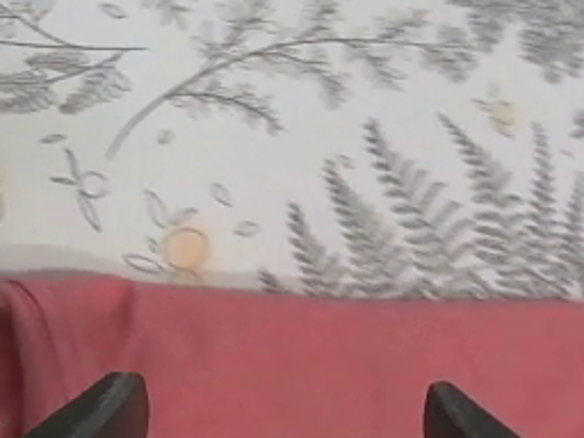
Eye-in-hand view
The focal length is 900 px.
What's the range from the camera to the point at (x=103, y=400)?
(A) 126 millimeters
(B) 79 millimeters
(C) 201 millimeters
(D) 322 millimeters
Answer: A
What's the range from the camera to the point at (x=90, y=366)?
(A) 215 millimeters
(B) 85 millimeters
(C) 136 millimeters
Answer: A
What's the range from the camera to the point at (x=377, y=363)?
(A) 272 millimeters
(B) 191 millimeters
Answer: A
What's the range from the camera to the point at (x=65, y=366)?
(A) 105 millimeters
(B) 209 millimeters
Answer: B
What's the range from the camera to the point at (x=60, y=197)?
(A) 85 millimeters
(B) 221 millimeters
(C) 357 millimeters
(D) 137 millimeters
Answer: B
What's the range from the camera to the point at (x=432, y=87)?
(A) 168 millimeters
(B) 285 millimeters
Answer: B
